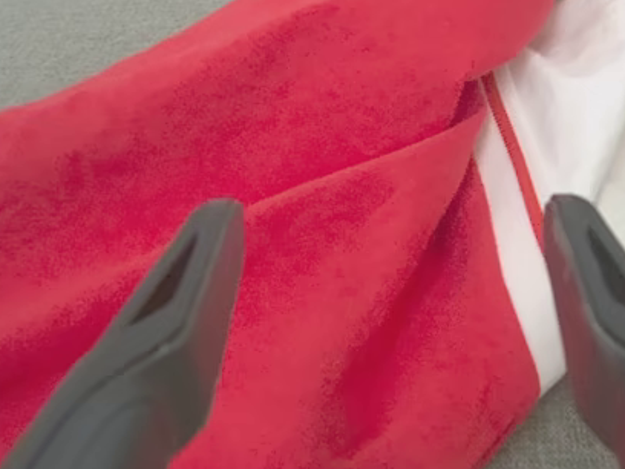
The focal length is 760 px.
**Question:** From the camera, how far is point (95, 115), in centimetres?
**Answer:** 20.9 cm.

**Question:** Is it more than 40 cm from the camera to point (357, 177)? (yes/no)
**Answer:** No.

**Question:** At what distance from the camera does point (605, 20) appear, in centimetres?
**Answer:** 21.3 cm.

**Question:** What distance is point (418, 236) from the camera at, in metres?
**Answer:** 0.182 m.

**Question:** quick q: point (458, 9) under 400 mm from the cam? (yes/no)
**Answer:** Yes.

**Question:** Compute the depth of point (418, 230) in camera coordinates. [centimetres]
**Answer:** 18.2 cm.

